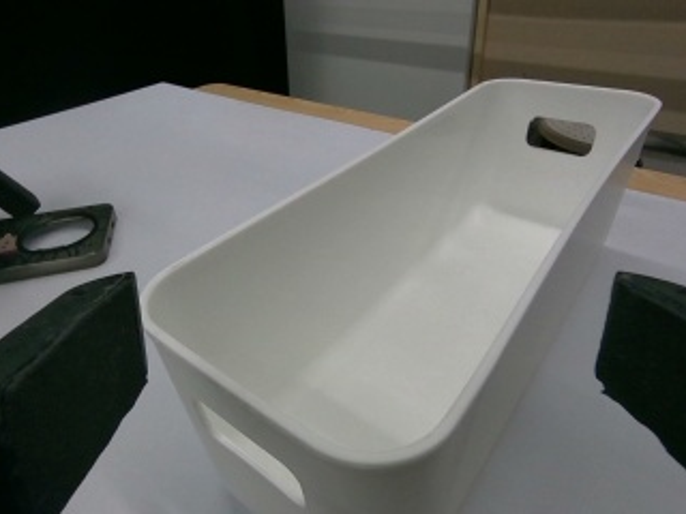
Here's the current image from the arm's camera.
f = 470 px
(1) What's the camera depth reading for the long white bin located at (303, 225)? A rough figure will do. Write numbers in words.
Solution: nineteen centimetres
(2) Which is nearer to us in this shot, pixel (301, 215) or the case located at (35, 243)?
Solution: pixel (301, 215)
(3) Which of the two, pixel (429, 127) or pixel (382, 433), is further from the camera?
Solution: pixel (429, 127)
(4) Need depth of pixel (554, 487) from the camera. A rough figure will do. Write numbers in words.
Solution: eighteen centimetres
(5) In this image, is pixel (138, 112) over 100 centimetres away from the camera? Answer yes or no.
Solution: no
(6) Would pixel (335, 348) be more than 10 centimetres from the camera in this shot? Answer yes or no.
Solution: yes
